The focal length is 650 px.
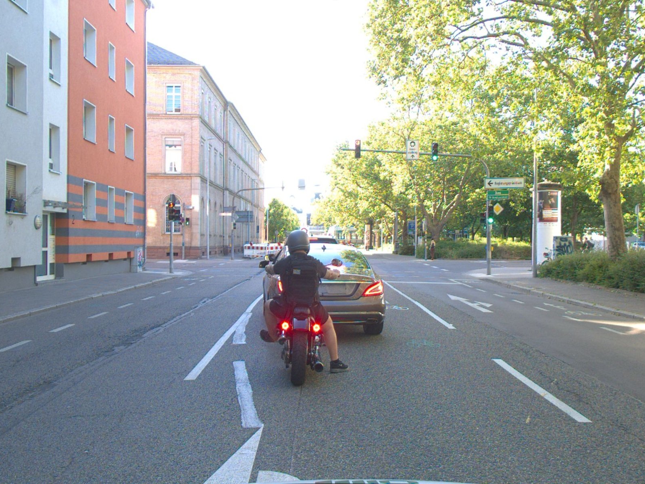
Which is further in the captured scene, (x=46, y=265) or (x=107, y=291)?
(x=46, y=265)

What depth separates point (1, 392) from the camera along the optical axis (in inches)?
269

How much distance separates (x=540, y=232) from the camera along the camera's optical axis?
3214 centimetres

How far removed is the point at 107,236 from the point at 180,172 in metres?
23.4

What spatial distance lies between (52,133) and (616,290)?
18241 millimetres

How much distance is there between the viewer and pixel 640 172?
26662mm

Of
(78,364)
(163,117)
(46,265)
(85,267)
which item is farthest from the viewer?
(163,117)

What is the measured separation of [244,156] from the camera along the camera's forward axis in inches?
2941

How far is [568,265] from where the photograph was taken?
23296 millimetres

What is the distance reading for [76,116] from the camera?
73.8 feet

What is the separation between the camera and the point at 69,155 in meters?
22.0

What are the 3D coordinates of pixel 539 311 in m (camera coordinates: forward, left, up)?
(14.83, -4.96, -1.51)

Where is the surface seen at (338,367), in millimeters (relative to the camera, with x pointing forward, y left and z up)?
(7553, -178, -1382)

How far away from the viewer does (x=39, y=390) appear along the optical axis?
7003mm

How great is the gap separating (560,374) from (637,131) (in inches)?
640

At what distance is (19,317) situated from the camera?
13.3 metres

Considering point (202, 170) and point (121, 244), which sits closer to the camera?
point (121, 244)

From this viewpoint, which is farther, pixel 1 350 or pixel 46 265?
pixel 46 265

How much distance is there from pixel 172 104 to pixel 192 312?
3691 cm

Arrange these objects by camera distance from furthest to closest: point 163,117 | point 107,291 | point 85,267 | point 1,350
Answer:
point 163,117
point 85,267
point 107,291
point 1,350

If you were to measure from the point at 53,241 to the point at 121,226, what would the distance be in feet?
19.9

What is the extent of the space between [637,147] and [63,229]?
21.7m

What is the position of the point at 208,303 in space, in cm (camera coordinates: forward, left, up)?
(1627, 284, -146)
